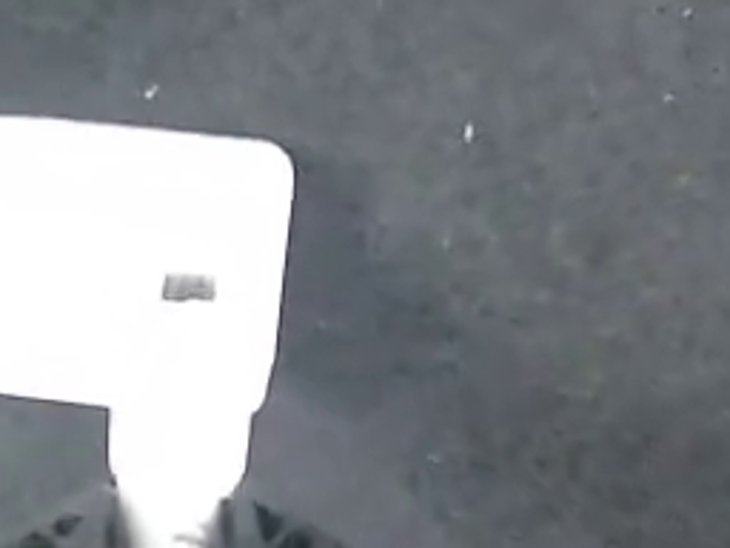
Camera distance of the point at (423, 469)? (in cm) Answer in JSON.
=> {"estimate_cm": 17.8}
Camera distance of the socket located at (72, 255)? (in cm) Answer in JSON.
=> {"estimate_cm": 14.1}
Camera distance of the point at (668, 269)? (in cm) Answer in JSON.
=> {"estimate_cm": 16.5}
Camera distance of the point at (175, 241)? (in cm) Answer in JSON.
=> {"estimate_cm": 14.0}
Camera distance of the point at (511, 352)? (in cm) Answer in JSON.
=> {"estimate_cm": 17.0}
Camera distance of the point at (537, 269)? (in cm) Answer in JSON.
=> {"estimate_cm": 16.5}
